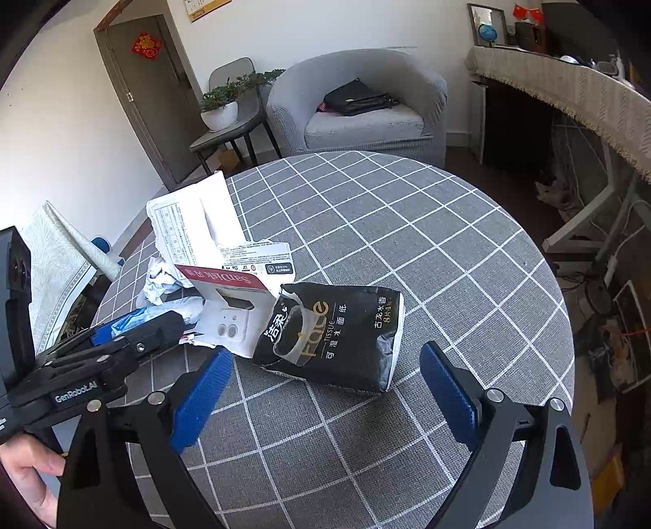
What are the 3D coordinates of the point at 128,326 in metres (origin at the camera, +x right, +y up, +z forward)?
(-0.158, -0.041, 0.152)

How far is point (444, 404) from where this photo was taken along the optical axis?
0.260 ft

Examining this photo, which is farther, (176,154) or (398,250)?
(176,154)

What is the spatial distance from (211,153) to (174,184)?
620 millimetres

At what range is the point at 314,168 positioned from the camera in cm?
29.4

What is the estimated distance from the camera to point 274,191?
0.281 m

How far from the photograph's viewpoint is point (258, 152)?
1.634 metres

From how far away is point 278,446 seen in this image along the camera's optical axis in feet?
0.360

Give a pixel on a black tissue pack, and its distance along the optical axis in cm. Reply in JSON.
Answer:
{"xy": [338, 334], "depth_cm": 12.1}

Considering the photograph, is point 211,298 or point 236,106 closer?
point 211,298

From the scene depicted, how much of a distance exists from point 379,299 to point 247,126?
129.8 cm

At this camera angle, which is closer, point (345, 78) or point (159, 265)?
point (159, 265)

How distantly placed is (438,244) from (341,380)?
123 millimetres

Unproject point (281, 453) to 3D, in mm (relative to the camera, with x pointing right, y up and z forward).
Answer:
(-23, -95, 107)

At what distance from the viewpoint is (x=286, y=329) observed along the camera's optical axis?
12.9 cm

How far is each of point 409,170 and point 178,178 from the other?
256.0 centimetres

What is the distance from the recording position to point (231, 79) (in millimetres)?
1107

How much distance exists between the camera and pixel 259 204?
27.0 centimetres
